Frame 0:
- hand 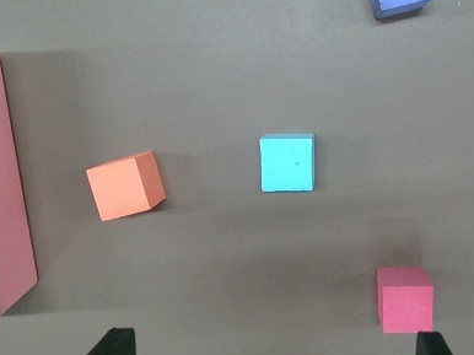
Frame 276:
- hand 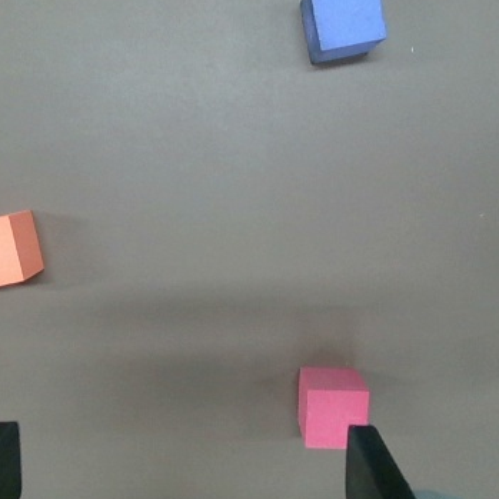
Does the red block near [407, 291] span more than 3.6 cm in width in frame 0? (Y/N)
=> Y
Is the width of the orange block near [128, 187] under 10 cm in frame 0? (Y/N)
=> Y
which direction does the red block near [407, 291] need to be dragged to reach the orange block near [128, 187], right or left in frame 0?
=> left
